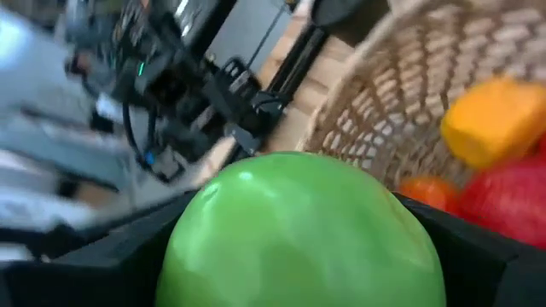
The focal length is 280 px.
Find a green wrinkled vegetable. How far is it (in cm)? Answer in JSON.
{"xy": [296, 237], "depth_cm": 6.1}
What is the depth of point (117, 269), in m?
0.056
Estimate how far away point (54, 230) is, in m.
0.504
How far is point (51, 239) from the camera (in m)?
0.488
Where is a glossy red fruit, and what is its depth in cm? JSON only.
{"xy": [503, 196], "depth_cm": 19.8}
